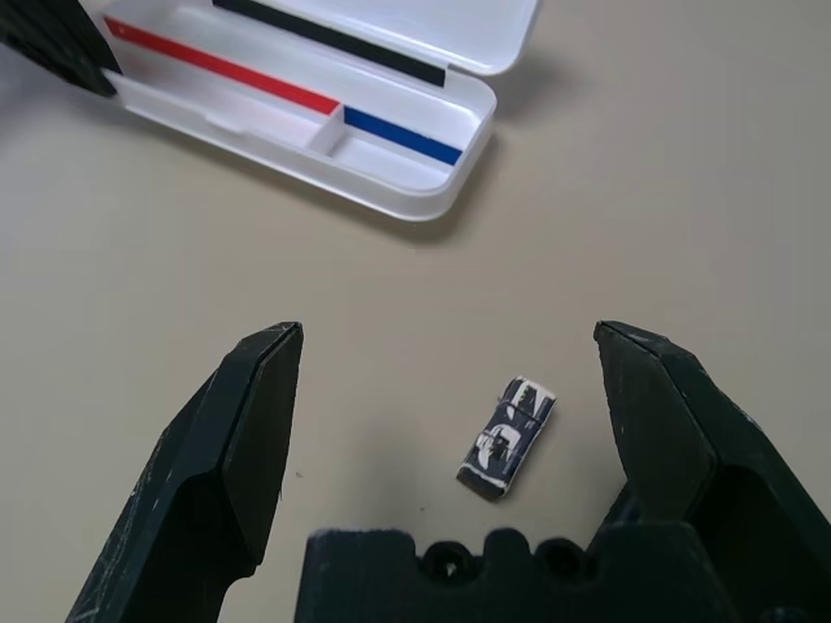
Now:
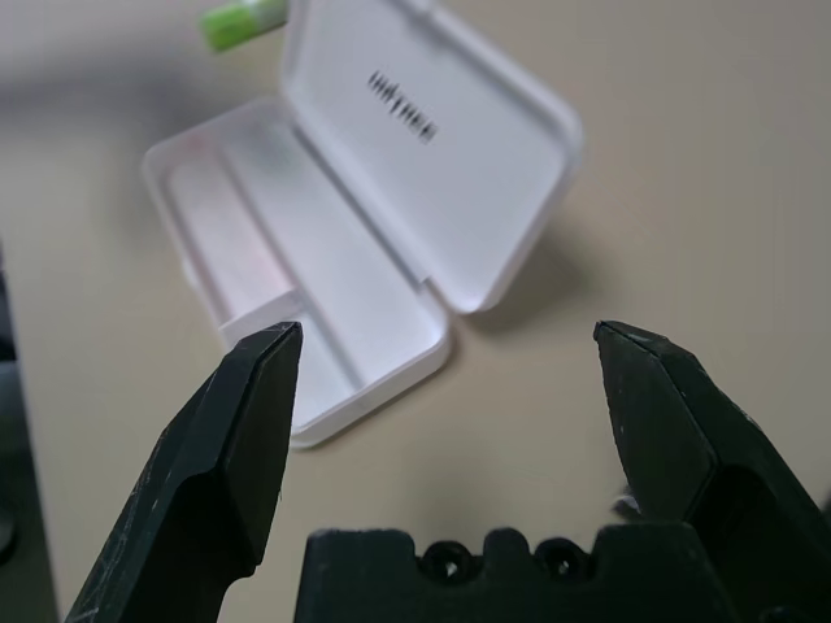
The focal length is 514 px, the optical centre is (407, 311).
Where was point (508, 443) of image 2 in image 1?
[336, 418]
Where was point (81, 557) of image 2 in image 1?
out of view
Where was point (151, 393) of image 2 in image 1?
out of view
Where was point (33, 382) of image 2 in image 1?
out of view
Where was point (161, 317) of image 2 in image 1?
out of view
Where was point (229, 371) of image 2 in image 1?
on the gripper
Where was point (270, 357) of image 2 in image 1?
on the gripper
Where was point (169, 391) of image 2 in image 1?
out of view
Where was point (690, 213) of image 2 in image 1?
[527, 177]
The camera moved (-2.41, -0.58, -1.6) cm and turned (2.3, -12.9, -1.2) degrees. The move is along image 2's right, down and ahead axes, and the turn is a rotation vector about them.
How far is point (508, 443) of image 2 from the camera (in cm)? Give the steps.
In image 1: (336, 418)
Lens distortion: small
With the camera's turn undone = (336, 418) rotated by (-2.3, 12.9, 1.2) degrees = (450, 439)
Disparity in x = 450 - 508 = -58 px
Pixels from centre = 450 - 407 = 43 px
Depth = (focal length * move right - pixels from centre * move ahead) / disparity = (514 * (-2.41) - 43 * (-1.6)) / (-58) = (-1238.74 - (-68.8)) / (-58) = -1169.94 / (-58) = 20.2 cm
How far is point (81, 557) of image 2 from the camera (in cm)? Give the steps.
In image 1: out of view, so can't triangulate
Depth by eye ~ 19.3 cm
